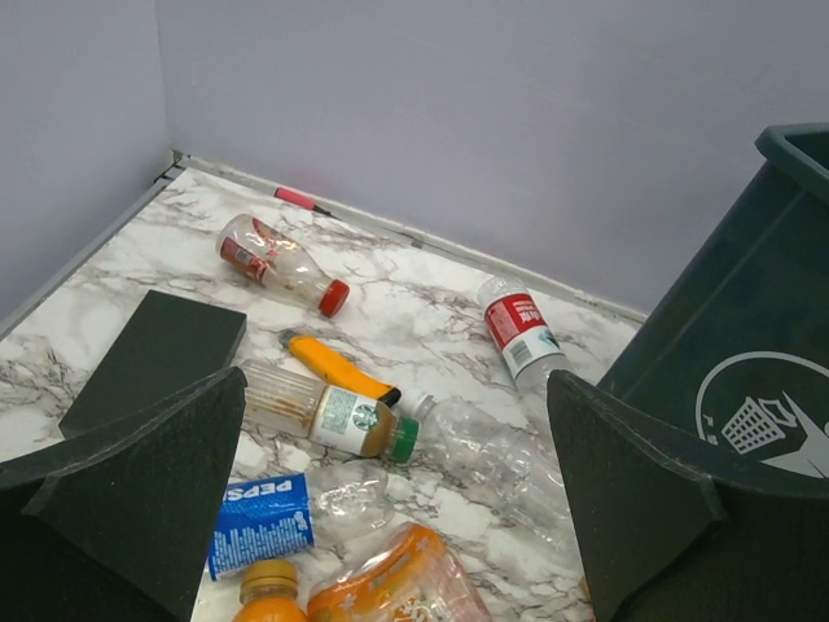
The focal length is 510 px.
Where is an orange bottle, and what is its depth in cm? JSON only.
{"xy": [268, 583], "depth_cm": 35.4}
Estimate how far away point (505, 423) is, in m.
0.548
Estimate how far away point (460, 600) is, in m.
0.374
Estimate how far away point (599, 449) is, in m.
0.108
